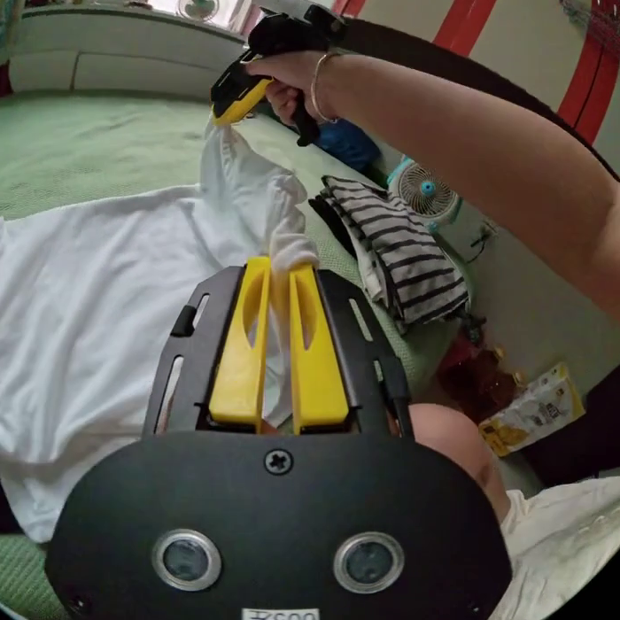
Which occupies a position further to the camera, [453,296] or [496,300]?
[496,300]

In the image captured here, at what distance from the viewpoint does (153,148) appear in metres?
0.52

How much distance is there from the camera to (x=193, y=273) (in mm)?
353

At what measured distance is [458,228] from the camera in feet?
3.93

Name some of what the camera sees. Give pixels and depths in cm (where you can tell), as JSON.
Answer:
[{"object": "green bed", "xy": [58, 148]}, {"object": "white t-shirt", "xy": [86, 311], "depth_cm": 23.3}]

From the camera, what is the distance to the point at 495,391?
1.28 metres

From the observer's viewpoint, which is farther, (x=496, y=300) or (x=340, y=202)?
(x=496, y=300)

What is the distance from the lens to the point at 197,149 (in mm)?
627

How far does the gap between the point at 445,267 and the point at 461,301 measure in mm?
95

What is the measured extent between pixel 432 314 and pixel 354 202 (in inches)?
11.85

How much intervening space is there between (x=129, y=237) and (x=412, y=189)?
3.322 ft

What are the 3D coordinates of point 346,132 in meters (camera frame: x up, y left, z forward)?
(1.001, -0.235, 1.190)

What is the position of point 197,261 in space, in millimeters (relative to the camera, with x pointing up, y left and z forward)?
(75, 180, 369)

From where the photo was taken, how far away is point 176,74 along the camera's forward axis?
0.90 metres

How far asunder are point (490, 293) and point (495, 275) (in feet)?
0.35

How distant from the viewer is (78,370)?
0.20 m

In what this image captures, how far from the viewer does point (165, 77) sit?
866 mm

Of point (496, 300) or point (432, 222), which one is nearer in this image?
point (432, 222)
